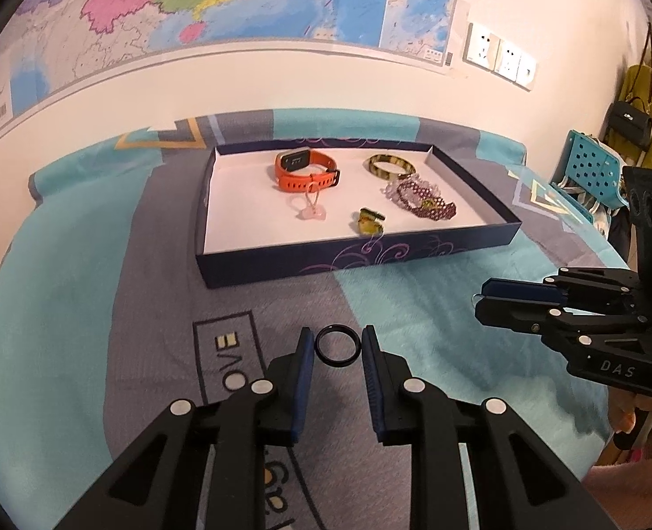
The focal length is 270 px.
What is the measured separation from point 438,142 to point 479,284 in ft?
1.178

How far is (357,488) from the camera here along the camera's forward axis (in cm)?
9.7

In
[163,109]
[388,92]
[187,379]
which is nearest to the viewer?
[187,379]

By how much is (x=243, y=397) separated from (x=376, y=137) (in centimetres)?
43.0

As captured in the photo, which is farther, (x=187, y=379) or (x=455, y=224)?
(x=455, y=224)

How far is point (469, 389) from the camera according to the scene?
0.449ft

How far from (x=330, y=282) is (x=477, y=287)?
4.79 inches

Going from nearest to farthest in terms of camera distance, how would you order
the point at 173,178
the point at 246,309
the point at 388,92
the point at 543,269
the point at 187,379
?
the point at 187,379
the point at 246,309
the point at 543,269
the point at 173,178
the point at 388,92

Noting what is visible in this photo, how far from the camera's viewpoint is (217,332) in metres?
0.151

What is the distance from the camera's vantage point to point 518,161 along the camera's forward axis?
1.713 ft

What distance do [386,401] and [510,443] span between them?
40 millimetres

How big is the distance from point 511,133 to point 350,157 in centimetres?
49.8

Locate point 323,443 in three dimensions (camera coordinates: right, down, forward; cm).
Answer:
(-0.2, 8.8, 11.3)

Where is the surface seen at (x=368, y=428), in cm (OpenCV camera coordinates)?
(2.1, 8.4, 12.1)

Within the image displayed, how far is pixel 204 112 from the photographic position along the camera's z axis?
316mm

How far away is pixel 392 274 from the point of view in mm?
200

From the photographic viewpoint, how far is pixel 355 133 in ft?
1.283

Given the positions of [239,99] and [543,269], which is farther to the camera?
[239,99]

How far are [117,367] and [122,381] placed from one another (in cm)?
1.0

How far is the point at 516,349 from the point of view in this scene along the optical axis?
157 millimetres

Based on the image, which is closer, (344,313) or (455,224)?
(344,313)

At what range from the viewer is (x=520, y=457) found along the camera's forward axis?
44mm

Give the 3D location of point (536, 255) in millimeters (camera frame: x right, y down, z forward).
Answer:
(237, -11, 238)
